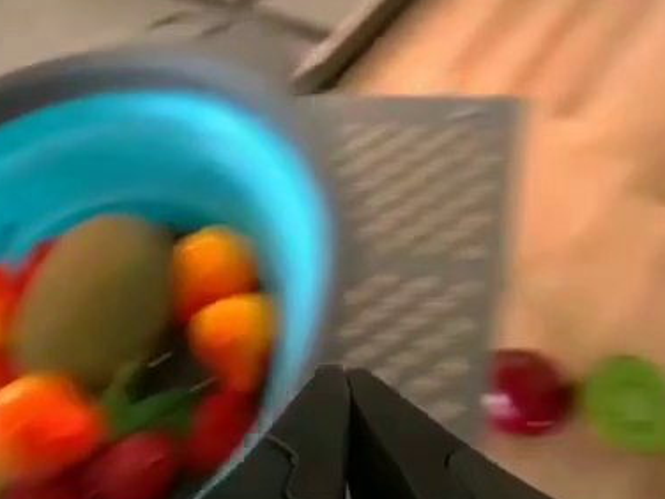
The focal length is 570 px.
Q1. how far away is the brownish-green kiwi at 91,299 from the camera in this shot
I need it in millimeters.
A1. 193

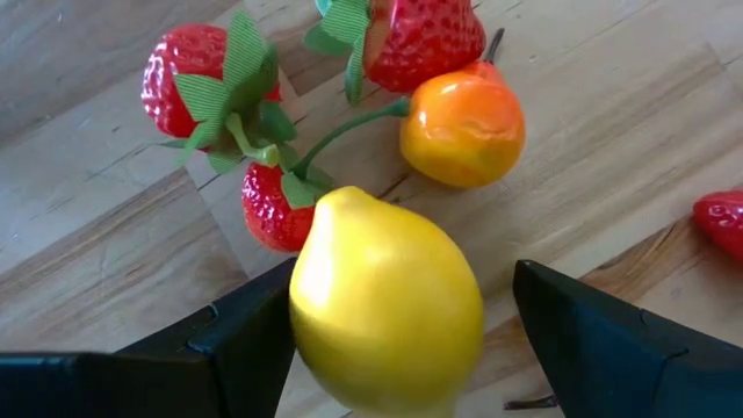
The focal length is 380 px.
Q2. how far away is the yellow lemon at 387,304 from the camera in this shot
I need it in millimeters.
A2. 71

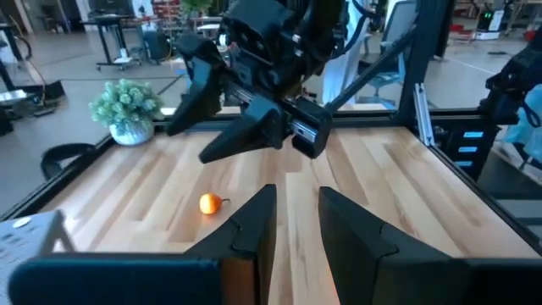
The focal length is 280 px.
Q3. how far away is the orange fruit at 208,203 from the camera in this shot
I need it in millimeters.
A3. 424

